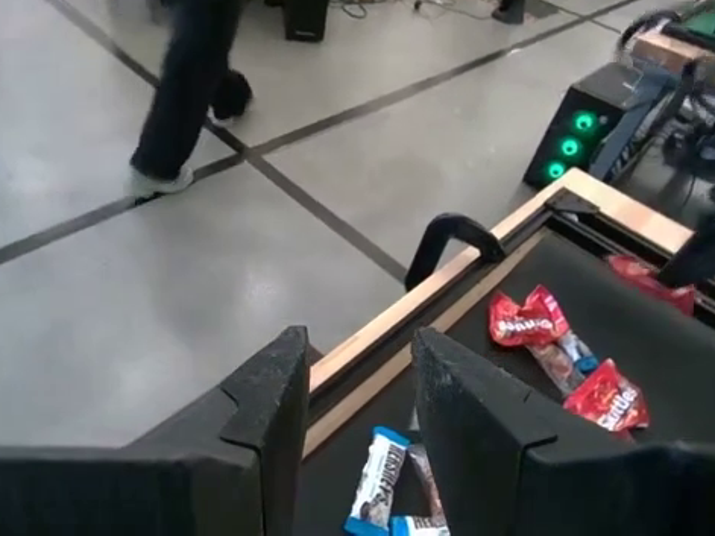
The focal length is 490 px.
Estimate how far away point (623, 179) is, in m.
2.153
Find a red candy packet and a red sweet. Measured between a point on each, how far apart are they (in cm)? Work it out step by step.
Red candy packet: at (606, 400), depth: about 47.5 cm
Red sweet: at (532, 324), depth: about 52.9 cm
Offset in the image plane: about 8.5 cm
Depth offset = 52.9 - 47.5 = 5.4 cm
Distance = sqrt(offset in the image plane^2 + depth offset^2) = sqrt(8.5^2 + 5.4^2) = 10.1 cm
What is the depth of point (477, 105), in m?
2.864
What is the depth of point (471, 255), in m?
0.603
